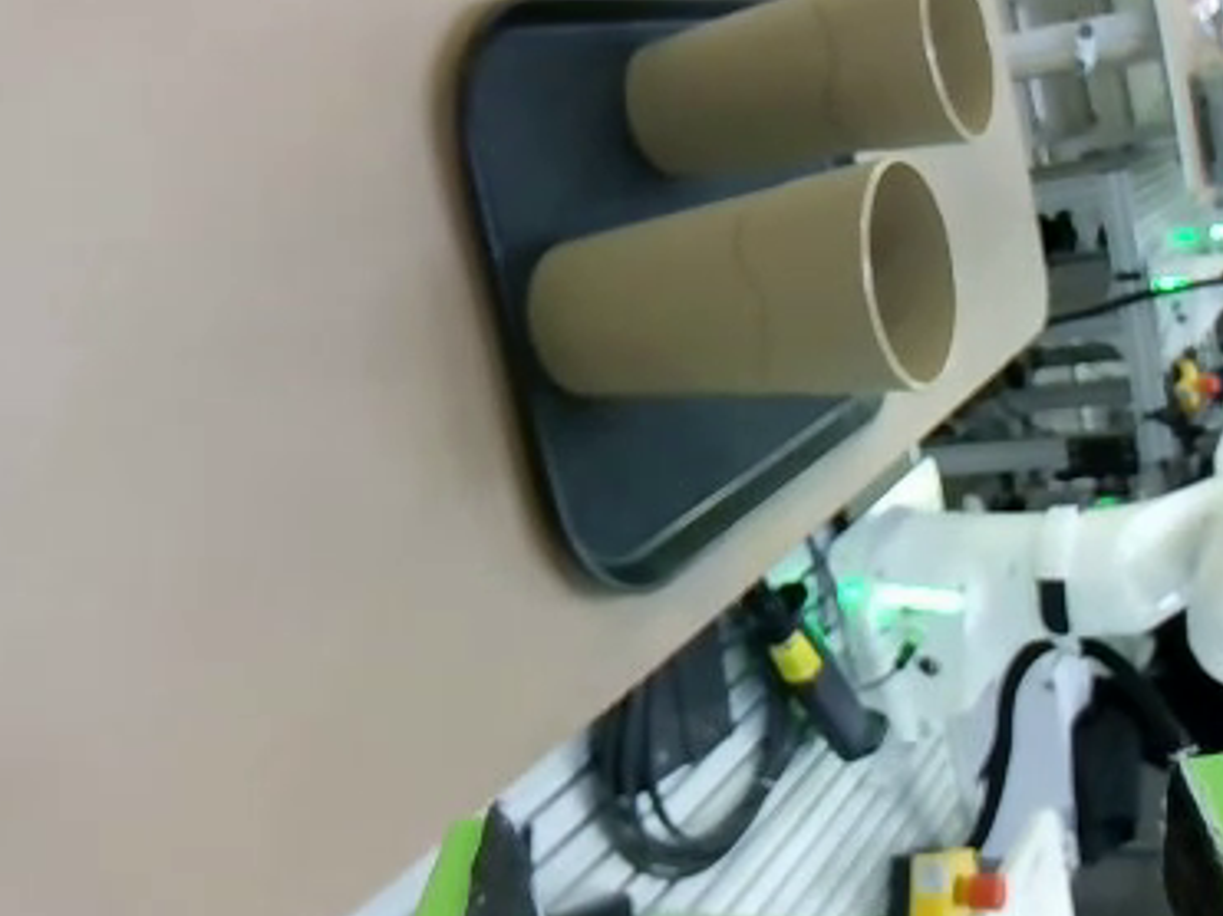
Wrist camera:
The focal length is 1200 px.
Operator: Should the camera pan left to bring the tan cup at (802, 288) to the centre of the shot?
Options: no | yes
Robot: no
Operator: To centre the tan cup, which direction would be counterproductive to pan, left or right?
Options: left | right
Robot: left
